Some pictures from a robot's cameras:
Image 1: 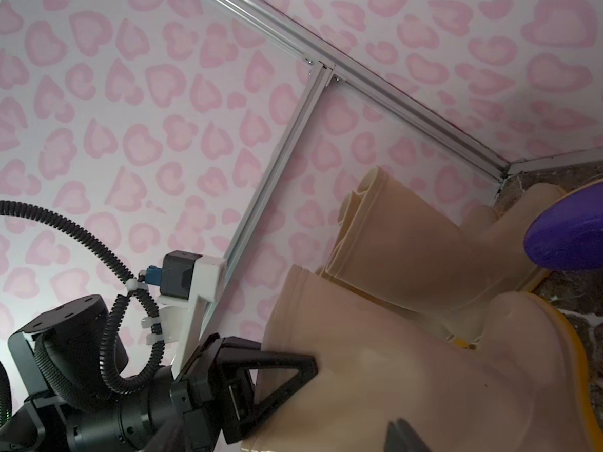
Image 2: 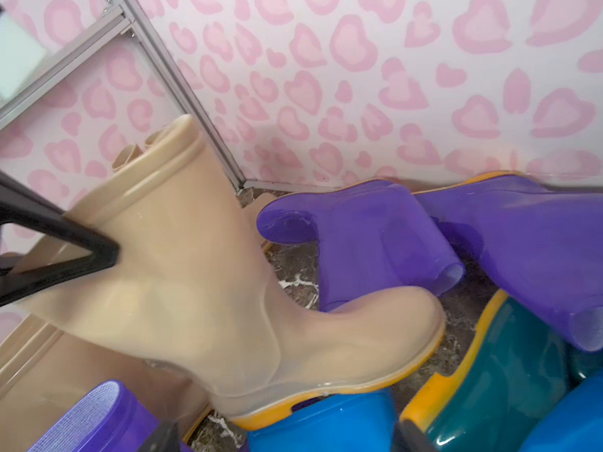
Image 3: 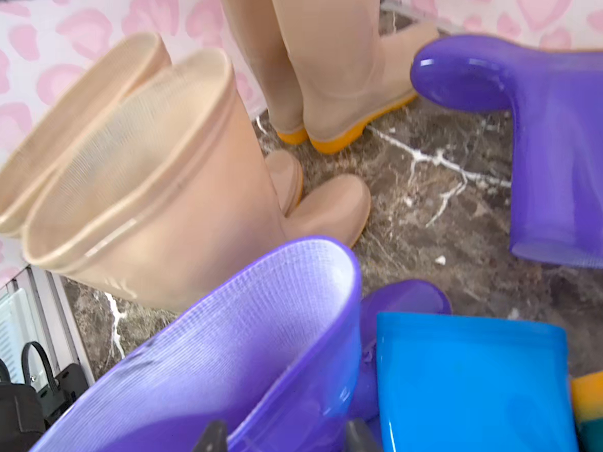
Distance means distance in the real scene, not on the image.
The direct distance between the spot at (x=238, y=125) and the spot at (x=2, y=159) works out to 444 millimetres.
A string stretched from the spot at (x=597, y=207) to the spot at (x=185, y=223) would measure 336 millimetres.
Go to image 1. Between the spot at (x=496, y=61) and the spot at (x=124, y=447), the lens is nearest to the spot at (x=124, y=447).
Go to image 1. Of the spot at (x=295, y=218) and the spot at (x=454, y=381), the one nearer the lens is the spot at (x=454, y=381).
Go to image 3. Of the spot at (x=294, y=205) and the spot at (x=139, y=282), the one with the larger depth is the spot at (x=294, y=205).
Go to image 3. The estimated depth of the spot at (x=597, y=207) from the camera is 308 millimetres.
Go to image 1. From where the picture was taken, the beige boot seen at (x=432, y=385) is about 270 millimetres away.
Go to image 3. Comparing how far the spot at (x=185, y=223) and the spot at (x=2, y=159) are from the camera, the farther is the spot at (x=2, y=159).
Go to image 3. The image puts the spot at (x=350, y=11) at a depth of 368 millimetres.
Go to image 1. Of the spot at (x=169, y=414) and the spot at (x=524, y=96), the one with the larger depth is the spot at (x=524, y=96).
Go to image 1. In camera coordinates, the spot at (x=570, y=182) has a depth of 524 millimetres.
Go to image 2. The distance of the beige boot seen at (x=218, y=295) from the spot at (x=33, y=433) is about 260 millimetres.
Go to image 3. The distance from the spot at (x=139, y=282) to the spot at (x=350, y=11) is 324 millimetres.
